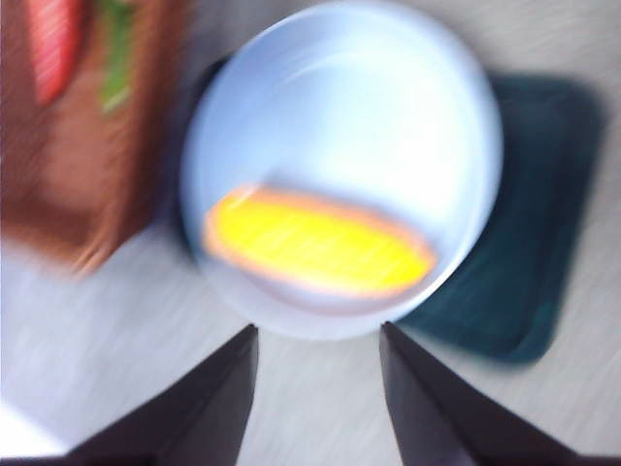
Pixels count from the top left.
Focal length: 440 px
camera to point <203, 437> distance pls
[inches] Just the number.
3.1
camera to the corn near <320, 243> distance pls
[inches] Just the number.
9.6
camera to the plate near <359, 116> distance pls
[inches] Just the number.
11.0
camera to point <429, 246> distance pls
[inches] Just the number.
9.7
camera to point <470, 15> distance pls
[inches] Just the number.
10.1
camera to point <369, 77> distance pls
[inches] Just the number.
10.8
